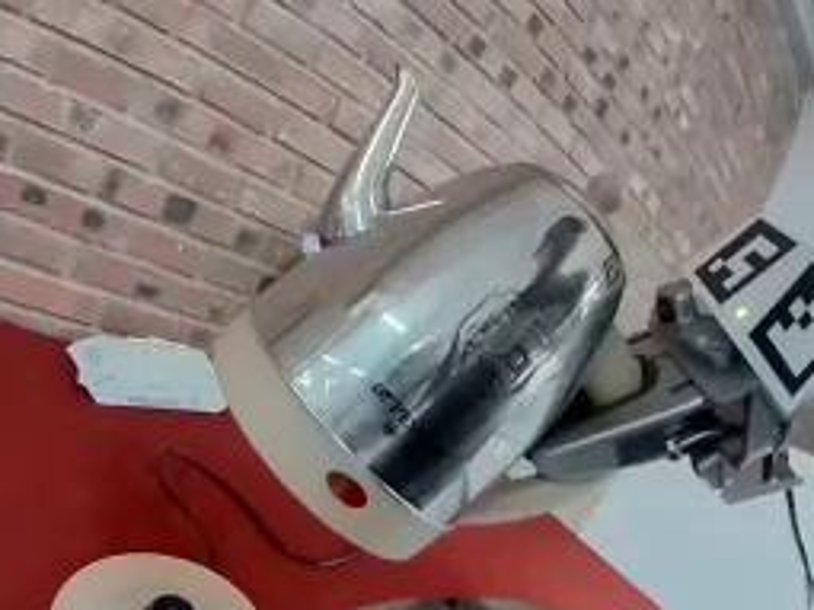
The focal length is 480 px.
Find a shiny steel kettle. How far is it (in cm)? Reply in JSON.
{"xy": [410, 356], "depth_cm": 18.8}
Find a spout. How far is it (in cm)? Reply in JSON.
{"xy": [352, 209], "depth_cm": 22.7}
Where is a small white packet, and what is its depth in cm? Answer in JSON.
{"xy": [154, 375], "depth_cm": 55.3}
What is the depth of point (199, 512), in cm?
43.8
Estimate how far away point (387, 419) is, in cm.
18.6
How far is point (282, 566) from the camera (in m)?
0.43
